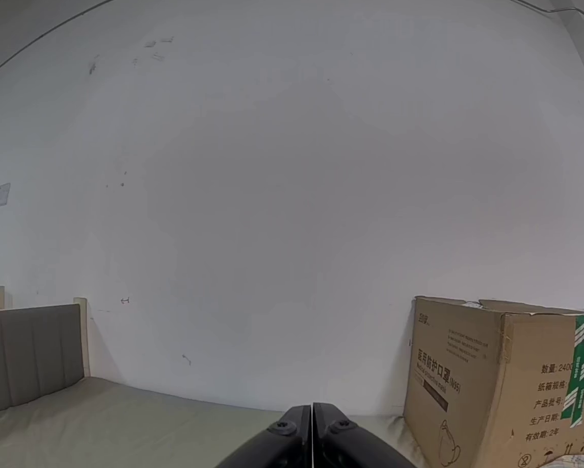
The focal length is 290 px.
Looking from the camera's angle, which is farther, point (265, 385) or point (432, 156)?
point (432, 156)

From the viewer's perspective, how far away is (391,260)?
1087 mm

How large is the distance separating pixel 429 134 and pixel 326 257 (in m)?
0.719

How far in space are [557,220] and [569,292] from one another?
1.193 feet

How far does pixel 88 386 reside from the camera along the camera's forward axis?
0.992 meters

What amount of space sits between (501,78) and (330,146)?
1063 millimetres

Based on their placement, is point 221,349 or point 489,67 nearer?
point 221,349

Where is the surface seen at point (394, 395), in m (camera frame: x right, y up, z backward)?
(0.414, -0.646, -0.996)

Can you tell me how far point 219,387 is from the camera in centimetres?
107.1

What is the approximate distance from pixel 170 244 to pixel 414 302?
41.21 inches

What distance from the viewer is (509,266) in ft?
3.356

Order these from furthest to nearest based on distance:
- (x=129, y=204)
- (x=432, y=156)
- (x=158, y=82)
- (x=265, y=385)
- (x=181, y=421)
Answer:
(x=158, y=82), (x=129, y=204), (x=432, y=156), (x=265, y=385), (x=181, y=421)

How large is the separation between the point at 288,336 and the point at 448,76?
1.444 m

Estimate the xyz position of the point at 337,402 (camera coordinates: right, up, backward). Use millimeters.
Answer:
(175, -671, -1016)

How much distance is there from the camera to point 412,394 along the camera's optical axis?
2.943 feet

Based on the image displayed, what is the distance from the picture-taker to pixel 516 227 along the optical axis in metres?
1.043

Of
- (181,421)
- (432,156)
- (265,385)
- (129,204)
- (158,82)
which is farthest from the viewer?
(158,82)

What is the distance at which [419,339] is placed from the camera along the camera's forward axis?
36.75 inches

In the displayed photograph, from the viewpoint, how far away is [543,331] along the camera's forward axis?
0.421 metres

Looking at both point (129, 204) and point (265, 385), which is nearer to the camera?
point (265, 385)

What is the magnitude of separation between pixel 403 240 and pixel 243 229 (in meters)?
0.643

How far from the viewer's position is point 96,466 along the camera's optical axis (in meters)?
0.482

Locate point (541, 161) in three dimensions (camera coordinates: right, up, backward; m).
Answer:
(1.223, 0.426, -1.073)
